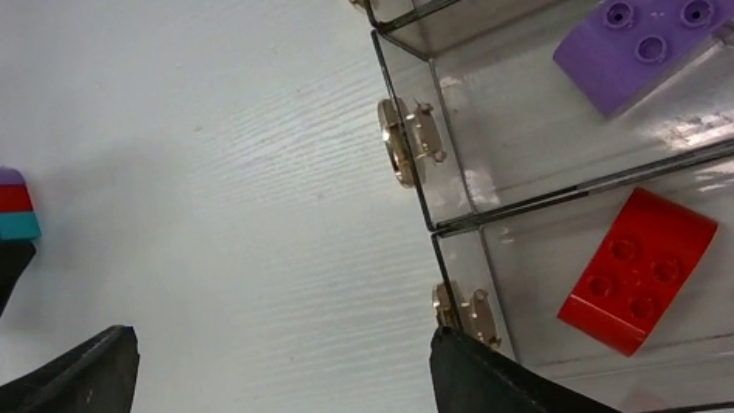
Give me the fingertip distance to the red brick seen at column 635, row 268. Reply in plain English.
The fingertips are 15.5 cm from the red brick seen at column 635, row 268.
Checking alignment with the purple brick seen at column 660, row 17: does the arm go left or right? Reply in plain English.
Easy: right.
how far forward must the claw go to be level with the containers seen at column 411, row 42
Reply in plain English.
15.2 cm from the fingertips.
